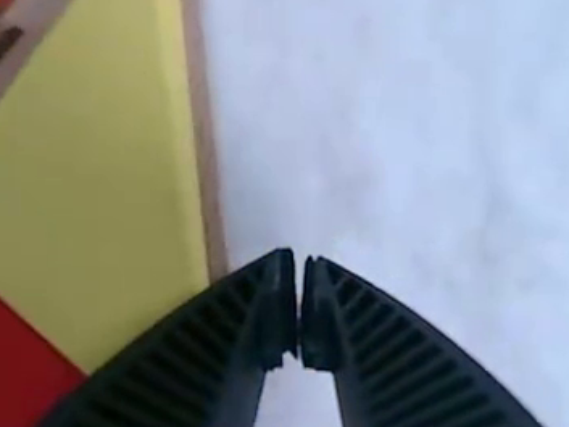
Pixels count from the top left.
viewer distance to the yellow triangle at (74,182): 13.6cm
depth of the spot at pixel (266,186): 14.9cm
Euclidean distance the spot at pixel (13,129) to the yellow triangle at (74,182): 1.5cm
